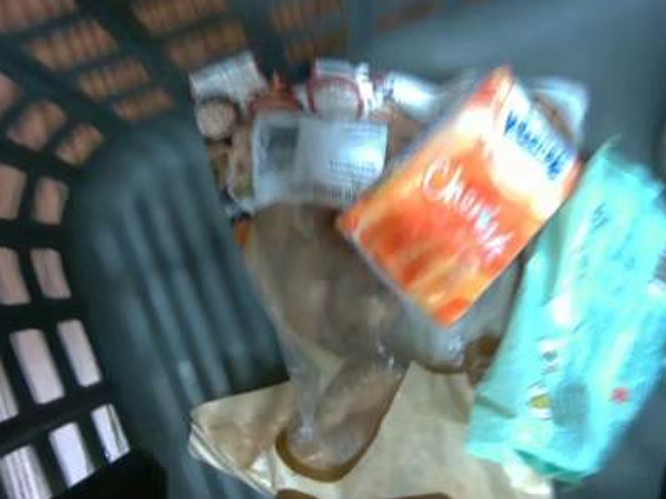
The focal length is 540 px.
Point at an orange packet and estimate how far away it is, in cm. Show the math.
Location: (439, 227)
Endpoints: (387, 278), (549, 124)
Size in pixels = sqrt((549 - 387)^2 + (278 - 124)^2) = 224 px
Real size ≈ 7.7 cm
Depth = focal length * real size / size in pixels = 540 * 7.7 / 224 = 18.6 cm
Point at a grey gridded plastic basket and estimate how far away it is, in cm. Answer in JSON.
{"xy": [24, 97], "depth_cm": 16.6}
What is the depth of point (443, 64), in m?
0.23
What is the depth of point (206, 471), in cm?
23.6
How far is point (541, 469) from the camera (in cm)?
20.5
